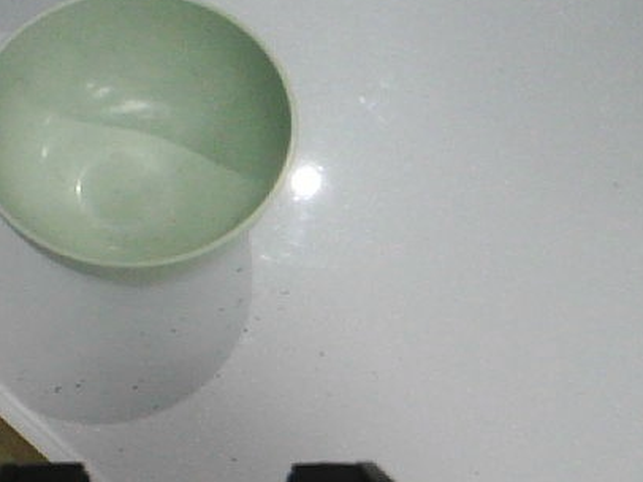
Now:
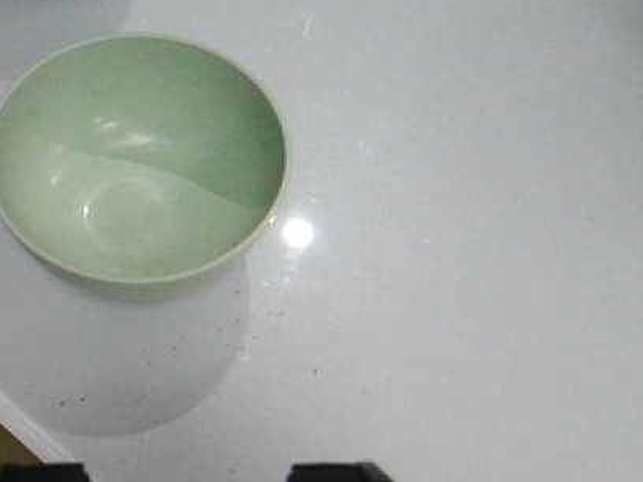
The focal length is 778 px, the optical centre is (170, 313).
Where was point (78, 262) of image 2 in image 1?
[71, 240]
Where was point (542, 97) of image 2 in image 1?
[567, 53]
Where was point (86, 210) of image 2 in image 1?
[79, 183]
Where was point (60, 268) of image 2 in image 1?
[50, 251]
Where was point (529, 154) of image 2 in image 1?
[552, 115]
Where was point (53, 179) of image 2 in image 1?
[42, 151]
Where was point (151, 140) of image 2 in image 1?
[147, 106]
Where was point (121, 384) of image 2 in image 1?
[117, 369]
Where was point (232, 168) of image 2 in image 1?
[233, 137]
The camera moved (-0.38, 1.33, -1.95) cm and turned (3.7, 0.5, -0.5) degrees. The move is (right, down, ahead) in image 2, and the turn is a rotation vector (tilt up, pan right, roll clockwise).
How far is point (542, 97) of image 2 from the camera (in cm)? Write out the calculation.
Same point in image 1: (567, 53)
Lens distortion: small
Corrected for the turn = (567, 53) rotated by (-3.7, -0.5, 0.5) degrees = (553, 112)
Disparity in y = 112 − 97 = 15 px
Pixels from centre = 112 − 313 = -201 px
Depth = (focal length × move down − pixels from centre × move ahead) / disparity = (778 × 1.33 − (-201) × (-1.95)) / 15 = (1034.74 − 391.95) / 15 = 642.79 / 15 = 42.9 cm
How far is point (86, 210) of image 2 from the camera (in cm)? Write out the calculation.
Same point in image 1: (79, 183)
Lens distortion: small
Corrected for the turn = (79, 183) rotated by (-3.7, -0.5, 0.5) degrees = (74, 233)
Disparity in y = 233 − 210 = 23 px
Pixels from centre = 233 − 313 = -80 px
Depth = (focal length × move down − pixels from centre × move ahead) / disparity = (778 × 1.33 − (-80) × (-1.95)) / 23 = (1034.74 − 156) / 23 = 878.74 / 23 = 38.2 cm
